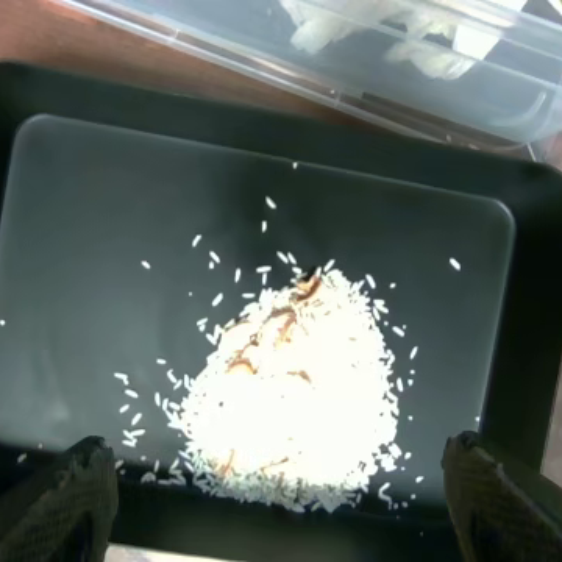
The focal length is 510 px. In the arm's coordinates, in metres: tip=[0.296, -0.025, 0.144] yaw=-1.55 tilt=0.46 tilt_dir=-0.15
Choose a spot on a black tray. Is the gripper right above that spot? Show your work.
Black tray: at (92, 169)
Spot straight below the gripper: (246, 351)
Error right in the image ≈ -0.073 m
Error up in the image ≈ 0.086 m
Image right, in the arm's axes = (cos(yaw), sin(yaw)) = (cos(-1.55), sin(-1.55)) = (0.021, -1.000)
Image up, in the arm's axes = (-sin(yaw), cos(yaw)) = (1.000, 0.021)
Move = error right · image right + error up · image up = -0.073 · (0.021, -1.000) + 0.086 · (1.000, 0.021) = (0.084, 0.075) m
Goal = tip + move = (0.296, -0.025) + (0.084, 0.075) = (0.380, 0.050) m
Length of the move = √(0.084² + 0.075²) = 0.113 m
Lined up (within 0.02 m)? 0.113 ≥ 0.02, so no
